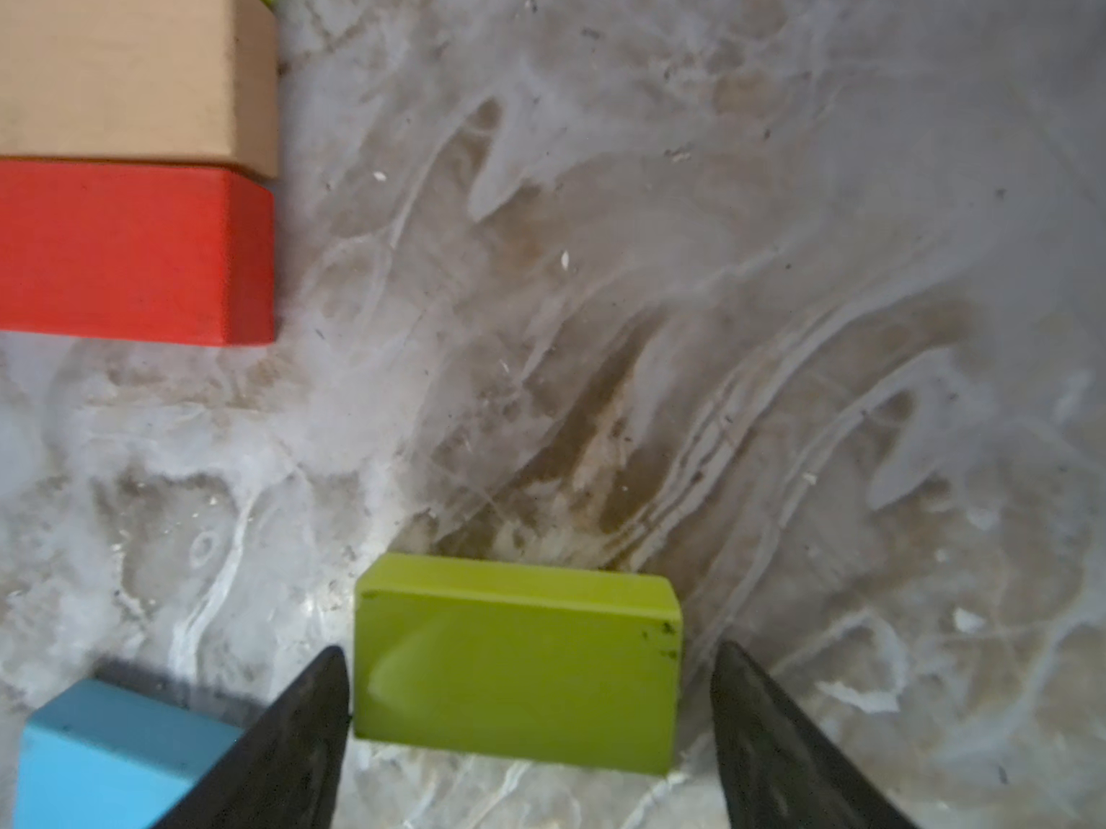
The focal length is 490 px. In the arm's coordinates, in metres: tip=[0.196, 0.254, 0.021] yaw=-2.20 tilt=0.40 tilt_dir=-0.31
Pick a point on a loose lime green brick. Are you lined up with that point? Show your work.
Loose lime green brick: at (517, 685)
Going straight down, the gripper lands at: (535, 672)
Offset right in the image ≈ -0.003 m
Offset up in the image ≈ 0.002 m
Image right, in the arm's axes = (cos(yaw), sin(yaw)) = (cos(-2.20), sin(-2.20)) = (-0.589, -0.808)
Image up, in the arm's axes = (-sin(yaw), cos(yaw)) = (0.808, -0.589)
Move = offset right × image right + offset up × image up = -0.003 × (-0.589, -0.808) + 0.002 × (0.808, -0.589) = (0.003, 0.001) m
New position = tip + move = (0.196, 0.254) + (0.003, 0.001) = (0.199, 0.255) m
Length of the move = √(0.003² + 0.001²) = 0.003 m
Lined up (within 0.02 m)? 0.003 < 0.02, so yes
